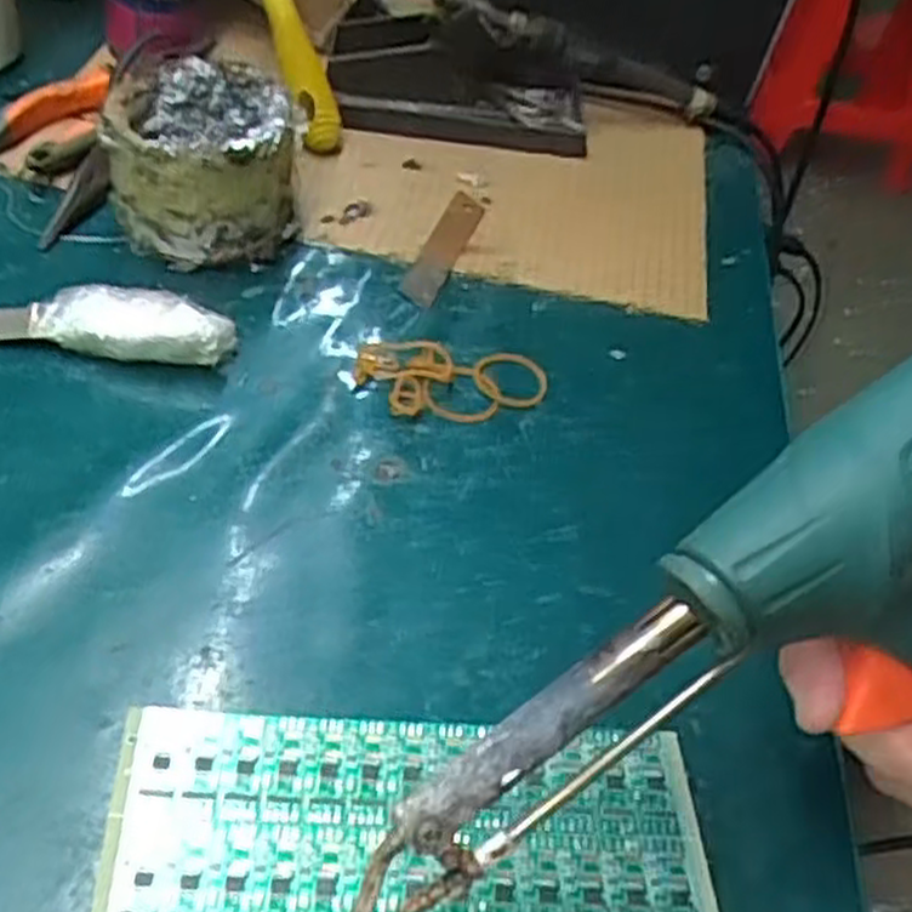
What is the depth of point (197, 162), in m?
0.396
